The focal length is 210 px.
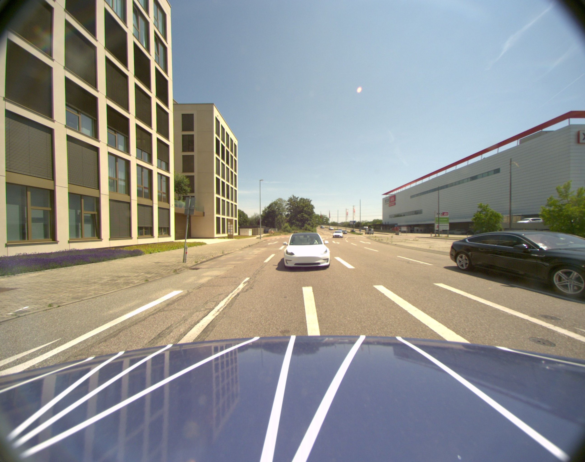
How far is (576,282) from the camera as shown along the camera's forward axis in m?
4.17

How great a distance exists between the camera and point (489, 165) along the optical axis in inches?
2839

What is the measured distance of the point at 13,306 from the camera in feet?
16.3

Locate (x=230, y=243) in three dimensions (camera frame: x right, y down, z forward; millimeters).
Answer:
(-8029, 1249, 26248)

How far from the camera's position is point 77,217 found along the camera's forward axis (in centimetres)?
1361

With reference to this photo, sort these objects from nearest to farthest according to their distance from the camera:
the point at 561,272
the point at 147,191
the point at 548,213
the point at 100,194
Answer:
1. the point at 561,272
2. the point at 100,194
3. the point at 147,191
4. the point at 548,213

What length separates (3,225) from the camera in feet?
32.1

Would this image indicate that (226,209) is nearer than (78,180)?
No

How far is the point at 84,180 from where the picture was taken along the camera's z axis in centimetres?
1368

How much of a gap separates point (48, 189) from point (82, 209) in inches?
85.4

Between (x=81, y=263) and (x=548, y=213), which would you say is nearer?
(x=81, y=263)

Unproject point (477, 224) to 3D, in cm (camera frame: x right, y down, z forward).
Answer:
(3376, -169, 3782)

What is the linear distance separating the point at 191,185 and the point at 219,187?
460 centimetres

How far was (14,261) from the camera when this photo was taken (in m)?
9.50

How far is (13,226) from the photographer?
10.5 meters

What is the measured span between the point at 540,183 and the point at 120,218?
9203 centimetres

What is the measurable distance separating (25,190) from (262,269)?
13.6m

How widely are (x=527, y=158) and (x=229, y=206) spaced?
279 feet

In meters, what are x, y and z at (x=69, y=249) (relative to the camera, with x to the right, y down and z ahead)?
(-13.77, 1.01, 12.61)

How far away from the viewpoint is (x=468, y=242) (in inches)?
280

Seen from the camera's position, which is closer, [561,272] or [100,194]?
[561,272]

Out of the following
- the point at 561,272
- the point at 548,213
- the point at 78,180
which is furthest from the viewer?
the point at 548,213

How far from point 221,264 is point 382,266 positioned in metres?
8.28
